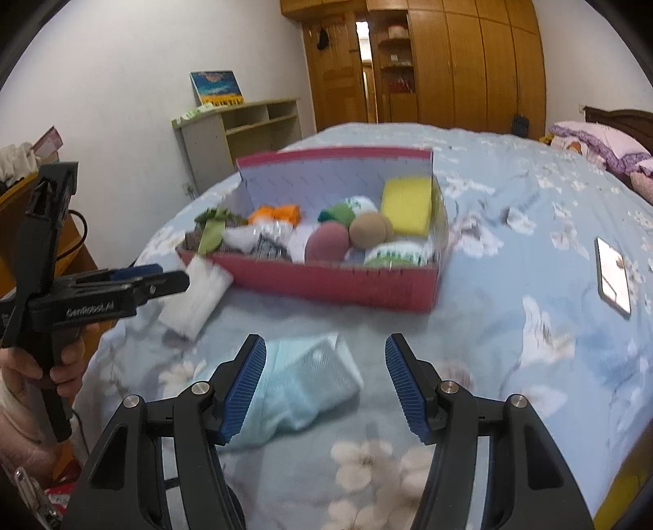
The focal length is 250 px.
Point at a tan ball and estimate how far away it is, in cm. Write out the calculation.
Location: (369, 230)
Endpoints: (349, 238), (390, 221)
Span in pixels = √((390 − 349)² + (238 − 221)²) = 44 px
True span ≈ 4.4 cm
Depth = focal length × true span ÷ span in pixels = 250 × 4.4 ÷ 44 = 25.0 cm
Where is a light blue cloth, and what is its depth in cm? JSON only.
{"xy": [302, 387], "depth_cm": 13.4}
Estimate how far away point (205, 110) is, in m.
1.205
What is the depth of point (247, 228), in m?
0.264
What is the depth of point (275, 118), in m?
1.830
